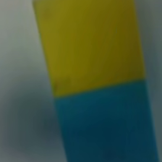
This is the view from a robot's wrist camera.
The distance between the lens and the cyan-blue cube at [106, 129] is 6.3in.
Measured from the camera, the farther of the spot at [99, 10] and the spot at [5, 44] is the spot at [5, 44].
The camera depth at the spot at [129, 22] is 5.9in.
In terms of distance to the camera, between the spot at [122, 79] and the spot at [43, 128] the larger belongs to the spot at [43, 128].
The range from the camera to the spot at [28, 38] is 7.2in.
The camera is separated from the spot at [151, 12] by 7.4in.
The vector from the cyan-blue cube at [106, 129] to the spot at [122, 79] has a length of 0.9in.
